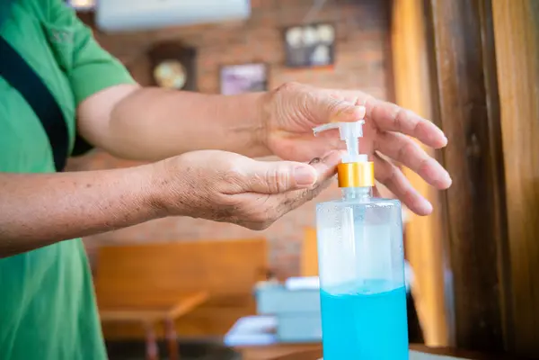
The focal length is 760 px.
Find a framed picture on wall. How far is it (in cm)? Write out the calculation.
Location: (310, 45)
Endpoints: (285, 49), (334, 41)
Size in the image = √((334 − 285)² + (49 − 41)²) = 50 px
Physical size ≈ 29.0 cm
Depth = focal length × physical size ÷ size in the image = 760 × 29.0 ÷ 50 = 440.8 cm
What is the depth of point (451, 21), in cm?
113.0
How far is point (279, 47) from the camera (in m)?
4.534
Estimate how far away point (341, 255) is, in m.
0.976
